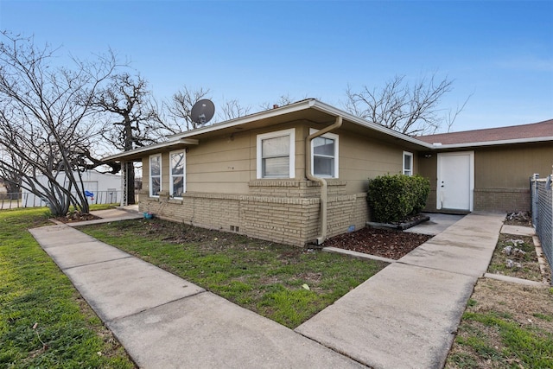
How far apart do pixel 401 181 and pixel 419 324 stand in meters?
4.88

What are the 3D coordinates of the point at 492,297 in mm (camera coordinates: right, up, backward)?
(2340, -1228, -2959)

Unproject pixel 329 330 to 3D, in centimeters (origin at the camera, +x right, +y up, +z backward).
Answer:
(46, -126, -235)

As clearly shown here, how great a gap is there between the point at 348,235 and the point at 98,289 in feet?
15.9

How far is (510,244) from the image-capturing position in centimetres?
522

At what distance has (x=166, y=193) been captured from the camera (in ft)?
30.8

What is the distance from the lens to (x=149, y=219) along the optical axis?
9.62 m

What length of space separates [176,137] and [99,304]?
581cm

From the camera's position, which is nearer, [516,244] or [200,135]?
[516,244]

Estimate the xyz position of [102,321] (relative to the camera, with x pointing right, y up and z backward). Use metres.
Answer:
(-1.63, -1.28, -2.54)

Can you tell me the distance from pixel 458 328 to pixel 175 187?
8.56 metres

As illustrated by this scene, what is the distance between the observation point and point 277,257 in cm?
476

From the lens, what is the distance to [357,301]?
9.59 feet

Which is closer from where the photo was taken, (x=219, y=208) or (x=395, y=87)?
(x=219, y=208)

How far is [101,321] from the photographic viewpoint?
8.36ft

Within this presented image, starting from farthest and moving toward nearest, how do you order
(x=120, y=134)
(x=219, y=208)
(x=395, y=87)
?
1. (x=395, y=87)
2. (x=120, y=134)
3. (x=219, y=208)

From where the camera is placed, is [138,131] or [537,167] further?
[138,131]

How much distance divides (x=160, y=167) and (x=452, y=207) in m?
11.0

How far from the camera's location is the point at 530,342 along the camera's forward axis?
213cm

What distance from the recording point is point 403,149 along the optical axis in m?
9.60

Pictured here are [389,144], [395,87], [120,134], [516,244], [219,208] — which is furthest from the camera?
[395,87]

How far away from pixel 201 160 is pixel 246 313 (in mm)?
5912

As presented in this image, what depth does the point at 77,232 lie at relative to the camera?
284 inches
